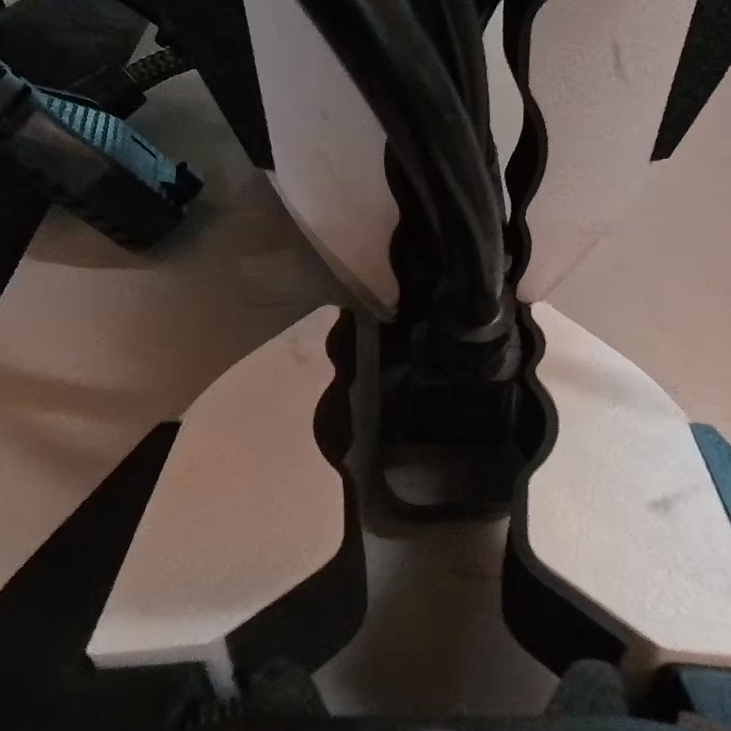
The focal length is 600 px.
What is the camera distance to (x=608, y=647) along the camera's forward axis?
0.06m

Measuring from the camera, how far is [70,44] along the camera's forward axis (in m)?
0.29

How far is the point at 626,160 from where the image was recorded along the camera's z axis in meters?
0.11

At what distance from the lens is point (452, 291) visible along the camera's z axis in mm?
101

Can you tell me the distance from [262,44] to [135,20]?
0.25m

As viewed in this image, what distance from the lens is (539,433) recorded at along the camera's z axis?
96mm

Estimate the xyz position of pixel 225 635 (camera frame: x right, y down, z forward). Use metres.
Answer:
(-0.014, 0.028, 0.067)

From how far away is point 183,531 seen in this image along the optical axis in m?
0.08

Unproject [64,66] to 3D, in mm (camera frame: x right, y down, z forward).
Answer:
(-130, -134, 282)

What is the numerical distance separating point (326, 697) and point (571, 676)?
10.6 cm

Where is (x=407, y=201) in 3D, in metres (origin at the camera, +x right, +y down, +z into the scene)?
(0.010, -0.034, 0.121)

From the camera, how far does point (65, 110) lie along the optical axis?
17.4 centimetres

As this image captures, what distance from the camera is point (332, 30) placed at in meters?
0.07

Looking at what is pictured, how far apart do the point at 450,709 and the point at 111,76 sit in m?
0.21

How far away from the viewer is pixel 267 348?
0.11 meters
